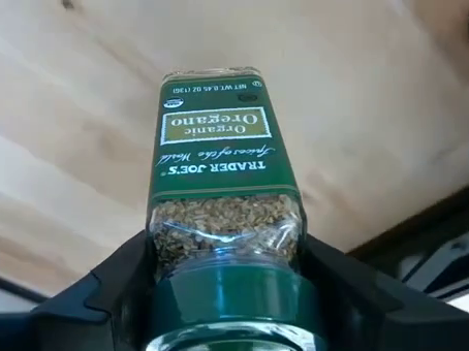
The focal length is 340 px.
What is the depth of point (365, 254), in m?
0.230
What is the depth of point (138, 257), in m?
0.083
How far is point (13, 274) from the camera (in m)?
0.271
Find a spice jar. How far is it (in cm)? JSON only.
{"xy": [236, 314], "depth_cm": 6.5}
